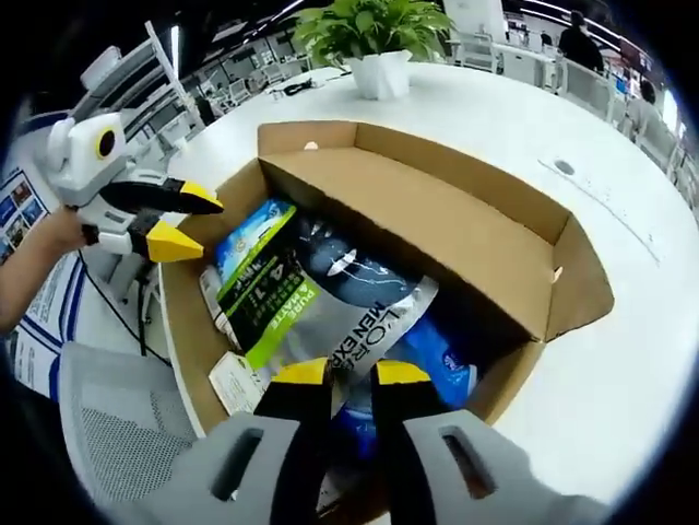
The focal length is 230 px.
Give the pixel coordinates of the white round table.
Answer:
(613, 328)

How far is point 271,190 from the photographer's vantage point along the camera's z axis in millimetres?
261

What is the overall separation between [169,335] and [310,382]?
12.3cm

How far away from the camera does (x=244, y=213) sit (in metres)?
0.252

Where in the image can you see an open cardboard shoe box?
(436,219)

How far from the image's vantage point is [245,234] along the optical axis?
24.0 cm

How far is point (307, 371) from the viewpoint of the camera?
9.4 centimetres

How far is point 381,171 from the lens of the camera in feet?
0.744

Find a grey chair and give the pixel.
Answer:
[120, 439]

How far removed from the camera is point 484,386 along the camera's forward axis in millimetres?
88

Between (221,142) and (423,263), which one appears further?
(221,142)

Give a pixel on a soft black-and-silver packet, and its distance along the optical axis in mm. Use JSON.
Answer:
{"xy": [350, 296], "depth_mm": 136}

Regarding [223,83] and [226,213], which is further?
[223,83]

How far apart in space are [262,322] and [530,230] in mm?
253

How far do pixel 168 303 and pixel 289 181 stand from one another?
0.502 ft

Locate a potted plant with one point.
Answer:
(377, 33)

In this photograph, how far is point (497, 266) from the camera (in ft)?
0.365

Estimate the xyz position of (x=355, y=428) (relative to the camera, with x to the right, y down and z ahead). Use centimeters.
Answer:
(0.2, 8.6, 9.4)

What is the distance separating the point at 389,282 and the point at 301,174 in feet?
0.385

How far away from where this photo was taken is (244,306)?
0.172 m

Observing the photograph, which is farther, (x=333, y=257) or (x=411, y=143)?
(x=411, y=143)

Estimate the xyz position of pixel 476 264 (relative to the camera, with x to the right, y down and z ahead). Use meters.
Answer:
(0.066, 0.003, 0.109)
